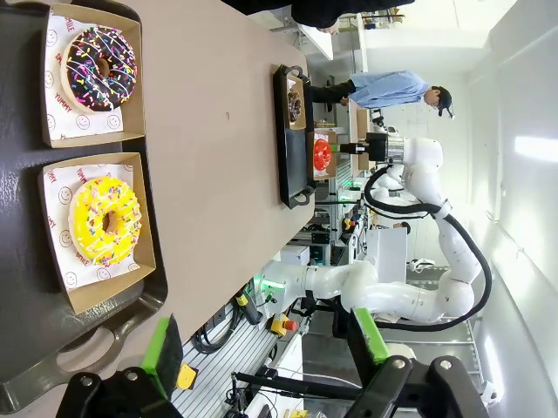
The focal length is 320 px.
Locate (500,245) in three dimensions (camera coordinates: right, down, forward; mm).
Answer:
(2648, 388, 3099)

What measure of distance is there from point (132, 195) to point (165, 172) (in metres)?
0.107

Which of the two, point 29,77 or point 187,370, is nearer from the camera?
point 29,77

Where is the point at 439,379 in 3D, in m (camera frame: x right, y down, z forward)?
(0.049, 0.050, 0.077)

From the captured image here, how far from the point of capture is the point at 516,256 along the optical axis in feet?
8.684

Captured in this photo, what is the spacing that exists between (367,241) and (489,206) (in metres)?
2.138

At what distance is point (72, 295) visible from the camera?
0.866ft

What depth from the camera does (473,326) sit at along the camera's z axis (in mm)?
3610

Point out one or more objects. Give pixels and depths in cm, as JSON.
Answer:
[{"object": "sprinkled chocolate donut", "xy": [103, 66], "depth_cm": 26.3}, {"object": "yellow donut", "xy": [105, 220], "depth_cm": 30.2}]

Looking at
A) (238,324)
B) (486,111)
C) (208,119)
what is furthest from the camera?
(486,111)

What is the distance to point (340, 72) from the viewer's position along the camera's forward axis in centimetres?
382.0

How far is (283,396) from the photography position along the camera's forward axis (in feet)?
3.707

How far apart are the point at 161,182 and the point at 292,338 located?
3.558 feet

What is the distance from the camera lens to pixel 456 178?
408.7cm

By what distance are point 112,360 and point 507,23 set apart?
13.166 feet

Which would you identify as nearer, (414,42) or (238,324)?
(238,324)

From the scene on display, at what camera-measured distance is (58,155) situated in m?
0.261

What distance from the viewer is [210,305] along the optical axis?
21.30 inches
